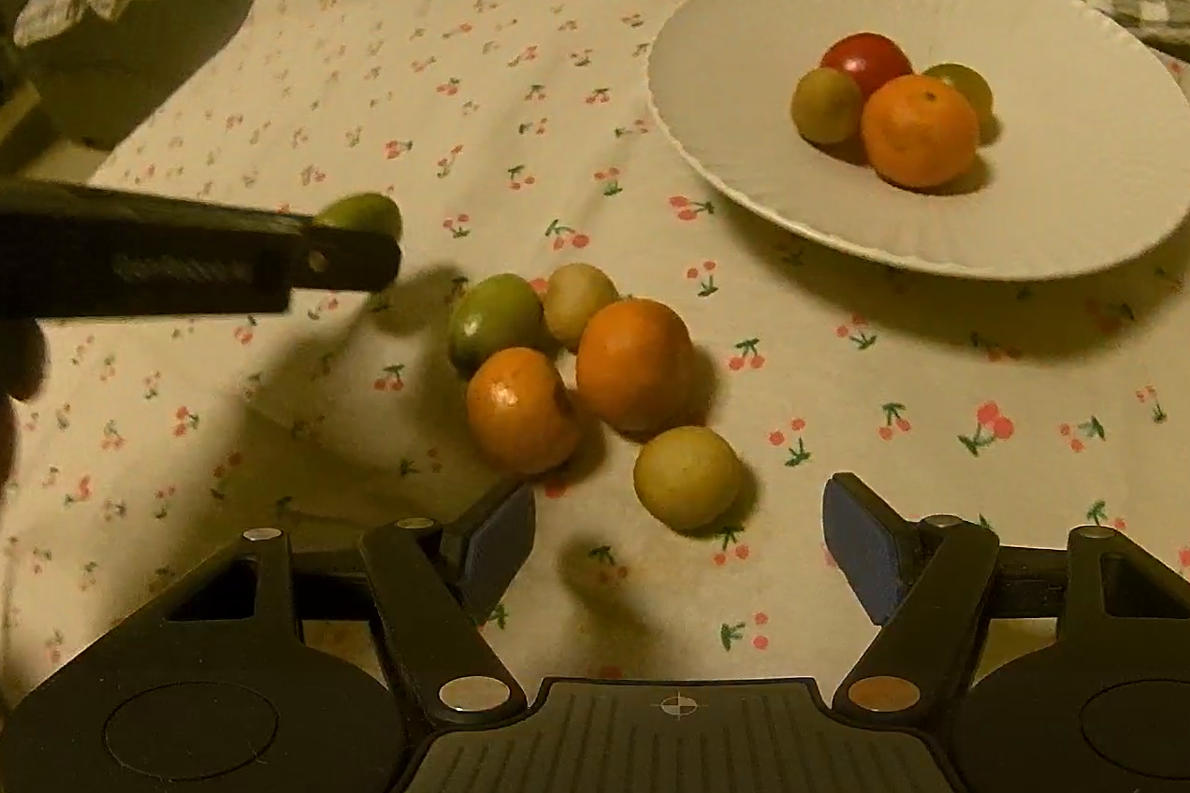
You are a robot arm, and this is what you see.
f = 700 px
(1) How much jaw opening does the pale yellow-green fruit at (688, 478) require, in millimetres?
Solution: 27 mm or so.
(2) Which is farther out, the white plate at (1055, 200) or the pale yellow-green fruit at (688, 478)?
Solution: The white plate lies farther out.
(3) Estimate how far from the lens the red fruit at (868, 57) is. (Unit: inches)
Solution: 9.7 in.
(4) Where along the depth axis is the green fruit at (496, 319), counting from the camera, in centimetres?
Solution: About 20.7 cm.
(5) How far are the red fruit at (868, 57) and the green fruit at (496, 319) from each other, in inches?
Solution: It comes to 6.6 in.
